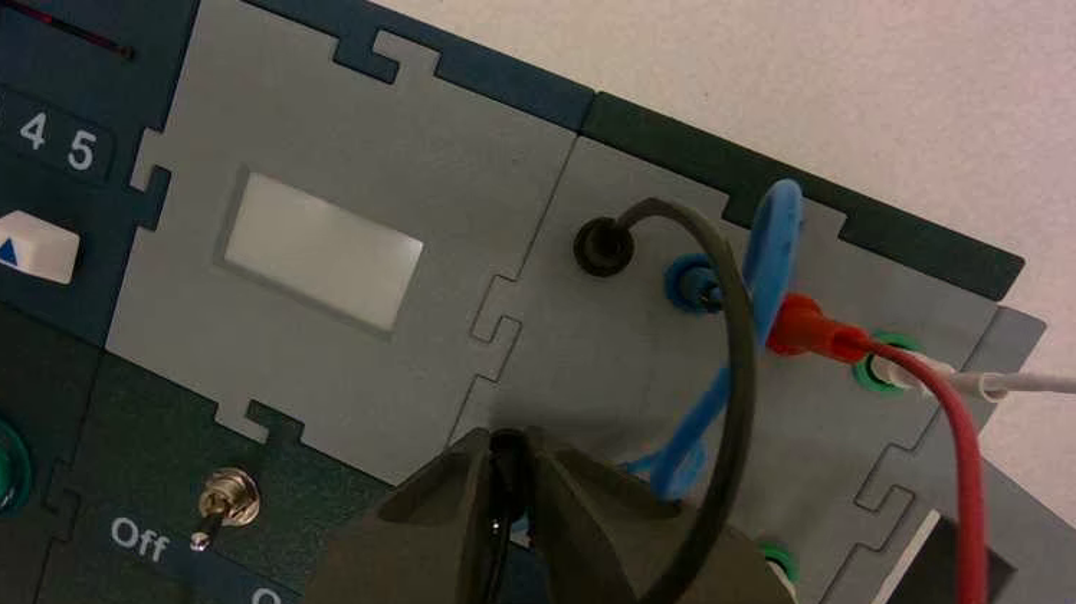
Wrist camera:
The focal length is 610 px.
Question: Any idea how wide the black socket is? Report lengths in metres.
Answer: 0.014 metres

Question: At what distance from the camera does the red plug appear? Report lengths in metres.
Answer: 0.126 metres

